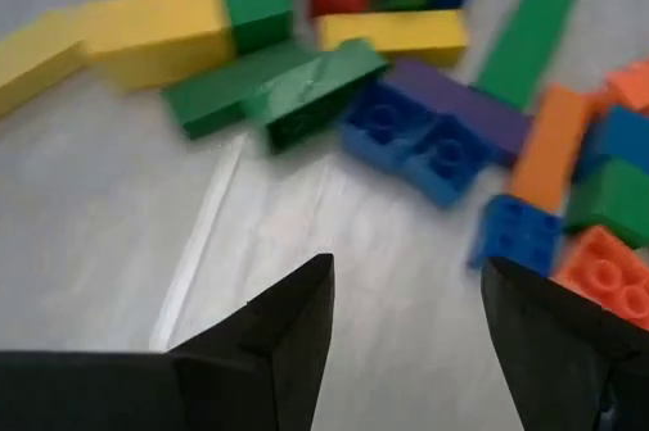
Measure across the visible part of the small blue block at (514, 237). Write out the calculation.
Real size ≈ 3.4 cm
Endpoints: (479, 228), (556, 249)
Size in the image = √((556 − 479)² + (249 − 228)²) = 80 px
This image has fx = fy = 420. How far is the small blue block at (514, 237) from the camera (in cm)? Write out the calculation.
Distance from the camera = focal length × real size ÷ size in the image = 420 × 3.4 ÷ 80 = 17.9 cm
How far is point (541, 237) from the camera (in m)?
0.184
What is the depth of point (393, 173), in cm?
20.4
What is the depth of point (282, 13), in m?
0.197
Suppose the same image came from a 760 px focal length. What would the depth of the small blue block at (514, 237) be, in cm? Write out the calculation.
Distance from the camera = focal length × real size ÷ size in the image = 760 × 3.4 ÷ 80 = 32.3 cm
